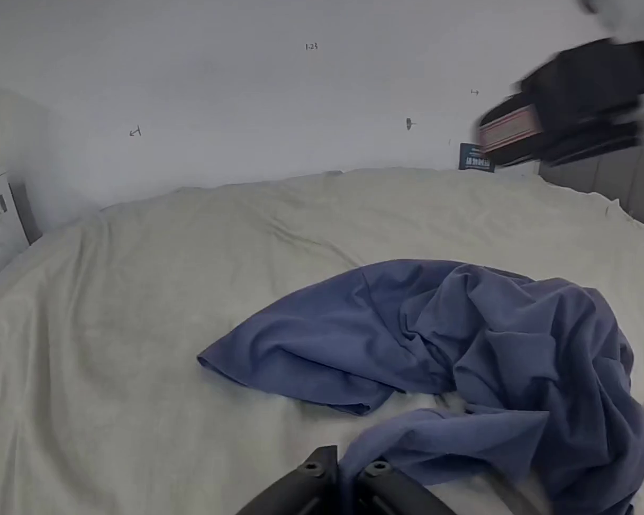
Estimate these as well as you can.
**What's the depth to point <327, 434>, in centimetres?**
19.2

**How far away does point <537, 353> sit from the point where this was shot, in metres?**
0.148

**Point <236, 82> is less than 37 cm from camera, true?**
No.

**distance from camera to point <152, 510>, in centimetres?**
13.4

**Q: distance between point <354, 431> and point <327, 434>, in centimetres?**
2.0

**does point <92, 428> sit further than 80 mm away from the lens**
Yes.

